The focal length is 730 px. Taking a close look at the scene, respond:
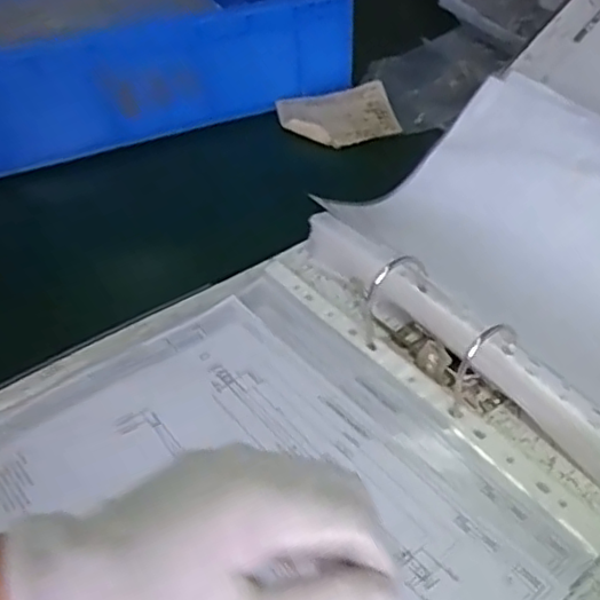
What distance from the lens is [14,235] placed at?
0.64 metres

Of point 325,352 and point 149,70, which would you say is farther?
point 149,70

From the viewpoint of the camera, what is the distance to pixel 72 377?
1.554 ft

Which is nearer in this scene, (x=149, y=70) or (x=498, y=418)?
(x=498, y=418)

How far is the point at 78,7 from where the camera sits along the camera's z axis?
0.76 meters

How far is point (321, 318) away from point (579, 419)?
187 millimetres

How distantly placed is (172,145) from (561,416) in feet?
1.42

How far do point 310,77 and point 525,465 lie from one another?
1.544 feet

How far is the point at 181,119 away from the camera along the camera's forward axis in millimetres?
700

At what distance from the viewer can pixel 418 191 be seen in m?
0.57

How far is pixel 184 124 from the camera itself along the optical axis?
27.69 inches

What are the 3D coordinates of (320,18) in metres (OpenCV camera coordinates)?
(0.021, -0.260, 0.684)

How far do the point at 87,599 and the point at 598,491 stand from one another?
29.3 cm

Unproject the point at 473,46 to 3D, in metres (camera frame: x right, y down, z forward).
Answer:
(0.180, -0.261, 0.741)

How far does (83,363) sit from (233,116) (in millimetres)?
328

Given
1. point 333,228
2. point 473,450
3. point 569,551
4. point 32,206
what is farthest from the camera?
point 32,206

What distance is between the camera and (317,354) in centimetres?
47.9

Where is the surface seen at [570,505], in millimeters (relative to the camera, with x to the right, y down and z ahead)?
(150, 114, 388)

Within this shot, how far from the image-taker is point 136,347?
49.4 cm

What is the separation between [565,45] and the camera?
0.61 meters

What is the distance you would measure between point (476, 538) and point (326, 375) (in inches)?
5.53

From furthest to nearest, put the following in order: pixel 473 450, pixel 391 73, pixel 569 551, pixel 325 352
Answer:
1. pixel 391 73
2. pixel 325 352
3. pixel 473 450
4. pixel 569 551

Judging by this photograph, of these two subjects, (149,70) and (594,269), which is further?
(149,70)
